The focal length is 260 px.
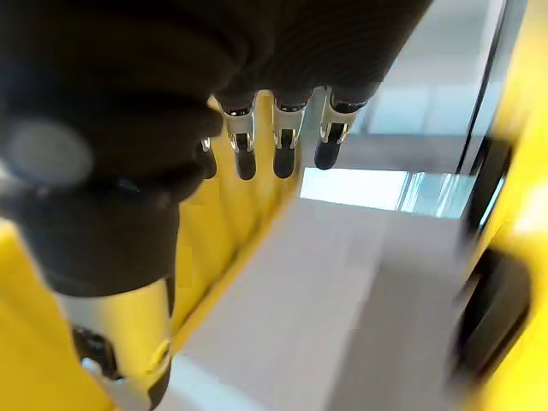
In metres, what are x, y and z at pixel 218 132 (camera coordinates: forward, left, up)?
(0.072, 0.013, 0.023)

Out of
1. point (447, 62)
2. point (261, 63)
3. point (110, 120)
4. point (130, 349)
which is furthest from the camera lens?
point (447, 62)

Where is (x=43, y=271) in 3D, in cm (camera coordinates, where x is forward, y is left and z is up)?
(7.2, 6.2, -1.6)

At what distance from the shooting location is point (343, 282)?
111.8 centimetres

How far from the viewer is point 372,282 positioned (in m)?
1.098

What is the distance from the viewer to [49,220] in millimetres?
58

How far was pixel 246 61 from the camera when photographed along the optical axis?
0.213ft

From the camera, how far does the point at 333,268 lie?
1188 mm

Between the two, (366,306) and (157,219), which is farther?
(366,306)

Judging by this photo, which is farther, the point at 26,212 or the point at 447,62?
the point at 447,62

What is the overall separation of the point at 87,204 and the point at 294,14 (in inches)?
2.68

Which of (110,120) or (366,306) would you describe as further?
(366,306)

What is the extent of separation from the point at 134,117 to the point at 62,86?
0.012 metres

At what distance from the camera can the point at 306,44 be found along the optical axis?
7.4cm

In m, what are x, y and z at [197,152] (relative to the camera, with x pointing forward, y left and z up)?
(0.070, 0.019, 0.017)

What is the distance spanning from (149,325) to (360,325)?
101.4 centimetres

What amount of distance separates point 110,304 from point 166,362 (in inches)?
2.37

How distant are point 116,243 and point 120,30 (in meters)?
0.046

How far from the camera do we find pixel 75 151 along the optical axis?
0.052 meters

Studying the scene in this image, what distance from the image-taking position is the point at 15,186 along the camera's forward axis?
54mm

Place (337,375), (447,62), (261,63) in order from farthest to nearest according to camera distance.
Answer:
(447,62) → (337,375) → (261,63)

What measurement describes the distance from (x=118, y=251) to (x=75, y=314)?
3.1cm

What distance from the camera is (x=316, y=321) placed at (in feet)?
3.272
